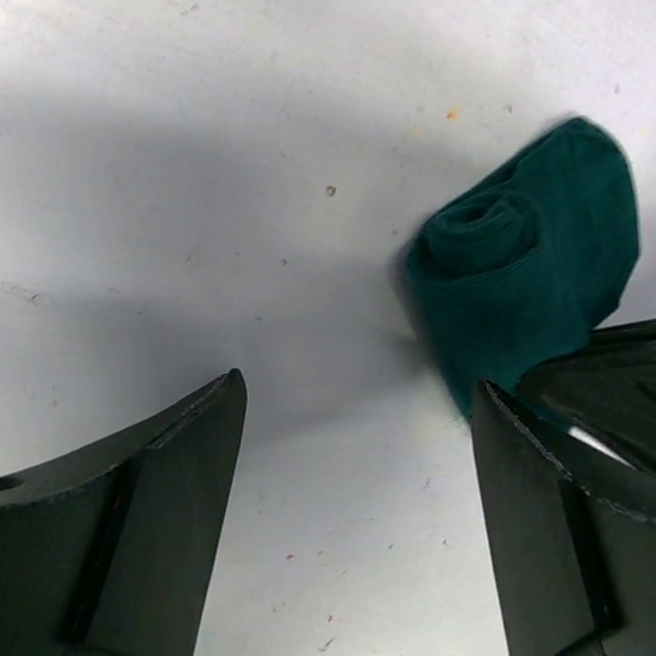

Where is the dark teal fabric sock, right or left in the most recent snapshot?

right

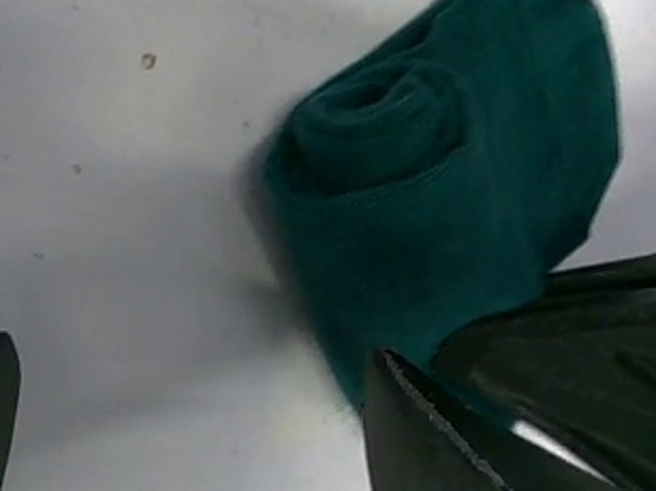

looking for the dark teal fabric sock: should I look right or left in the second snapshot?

right

